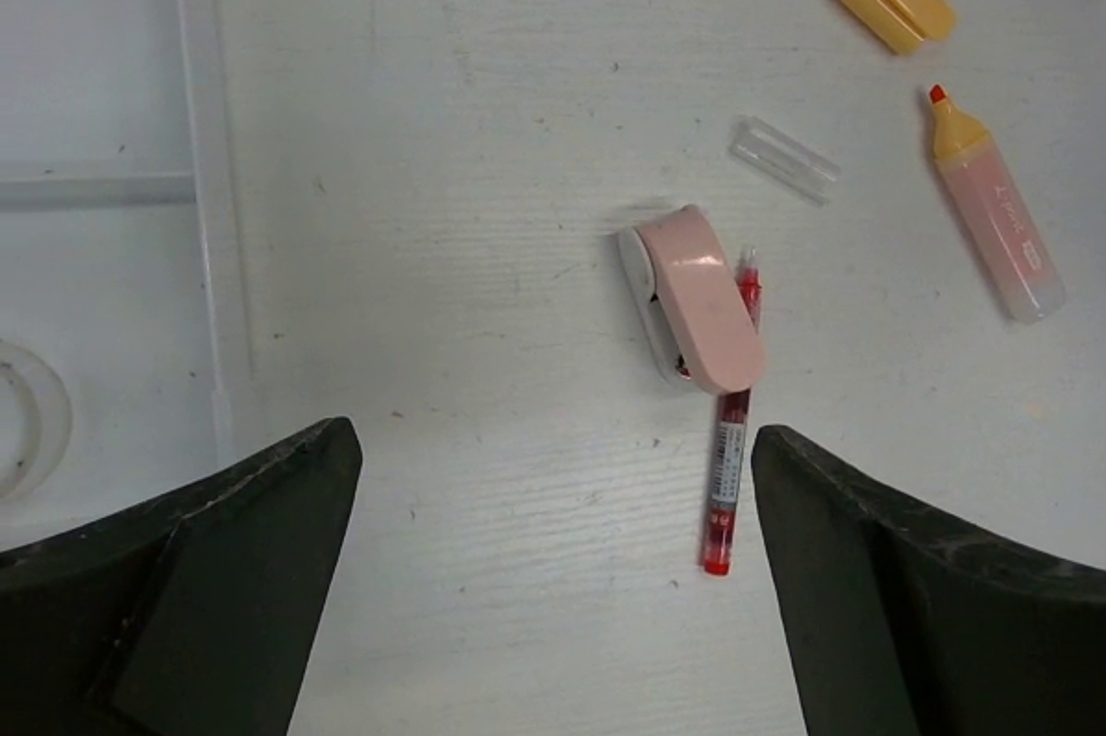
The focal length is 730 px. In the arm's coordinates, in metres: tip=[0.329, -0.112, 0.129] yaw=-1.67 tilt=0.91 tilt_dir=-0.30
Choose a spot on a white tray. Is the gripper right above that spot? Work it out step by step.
White tray: pixel (121, 269)
Going straight down, the gripper lands at: (487, 405)
Gap right in the picture ≈ -0.116 m
Gap up in the picture ≈ 0.045 m
Picture right, in the arm's axes = (cos(yaw), sin(yaw)) = (cos(-1.67), sin(-1.67)) = (-0.099, -0.995)
Picture up, in the arm's axes = (-sin(yaw), cos(yaw)) = (0.995, -0.099)
Move = gap right × picture right + gap up × picture up = -0.116 × (-0.099, -0.995) + 0.045 × (0.995, -0.099) = (0.056, 0.111) m
Target = tip + move = (0.329, -0.112) + (0.056, 0.111) = (0.385, -0.001) m
Length of the move = √(0.056² + 0.111²) = 0.124 m
Lined up (within 0.02 m)? 0.124 ≥ 0.02, so no
